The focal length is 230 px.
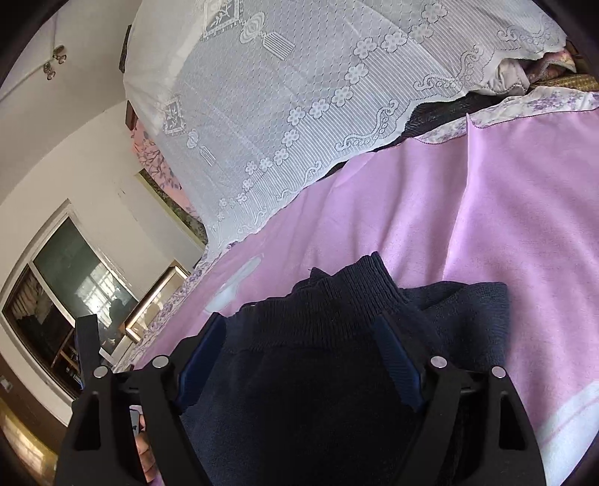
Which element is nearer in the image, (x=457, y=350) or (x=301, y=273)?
(x=457, y=350)

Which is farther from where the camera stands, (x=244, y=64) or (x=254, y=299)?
(x=244, y=64)

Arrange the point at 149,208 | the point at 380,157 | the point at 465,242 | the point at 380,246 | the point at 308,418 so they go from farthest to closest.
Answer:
the point at 149,208 → the point at 380,157 → the point at 380,246 → the point at 465,242 → the point at 308,418

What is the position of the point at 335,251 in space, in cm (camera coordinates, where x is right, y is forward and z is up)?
(3.7, 24.7, 0.3)

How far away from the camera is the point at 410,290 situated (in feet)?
0.481

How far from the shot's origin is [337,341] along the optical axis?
0.477 feet

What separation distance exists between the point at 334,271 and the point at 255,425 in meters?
0.158

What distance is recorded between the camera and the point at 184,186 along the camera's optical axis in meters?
0.858

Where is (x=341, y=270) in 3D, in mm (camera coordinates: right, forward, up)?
(31, 178, -12)

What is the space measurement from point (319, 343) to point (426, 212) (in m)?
0.161

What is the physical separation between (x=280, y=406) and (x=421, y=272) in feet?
0.463

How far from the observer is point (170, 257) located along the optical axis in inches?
56.23

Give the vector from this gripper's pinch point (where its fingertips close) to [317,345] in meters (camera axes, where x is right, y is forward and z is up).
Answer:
(0.010, 0.022, -0.027)

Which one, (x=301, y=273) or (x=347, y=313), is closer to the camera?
(x=347, y=313)

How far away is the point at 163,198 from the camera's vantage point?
140.9 centimetres

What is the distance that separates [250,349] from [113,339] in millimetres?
1736

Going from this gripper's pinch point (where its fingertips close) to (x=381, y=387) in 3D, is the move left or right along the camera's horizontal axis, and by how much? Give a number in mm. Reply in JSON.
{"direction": "right", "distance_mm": 41}

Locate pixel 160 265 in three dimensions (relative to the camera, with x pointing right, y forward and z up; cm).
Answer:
(-97.6, 138.5, -7.8)

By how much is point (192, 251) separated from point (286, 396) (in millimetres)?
1604

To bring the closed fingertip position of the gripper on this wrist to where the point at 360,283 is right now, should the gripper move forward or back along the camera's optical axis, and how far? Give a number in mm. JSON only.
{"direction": "forward", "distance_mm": 33}

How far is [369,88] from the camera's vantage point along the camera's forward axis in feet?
1.164

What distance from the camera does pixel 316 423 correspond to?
103 millimetres

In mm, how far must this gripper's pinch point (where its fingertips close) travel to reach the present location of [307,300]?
54

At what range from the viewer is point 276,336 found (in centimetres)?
17.6

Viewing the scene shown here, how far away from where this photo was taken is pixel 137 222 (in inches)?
51.14

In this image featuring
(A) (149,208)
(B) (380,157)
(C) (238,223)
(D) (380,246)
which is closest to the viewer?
(D) (380,246)

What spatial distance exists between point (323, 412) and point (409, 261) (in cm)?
13.6
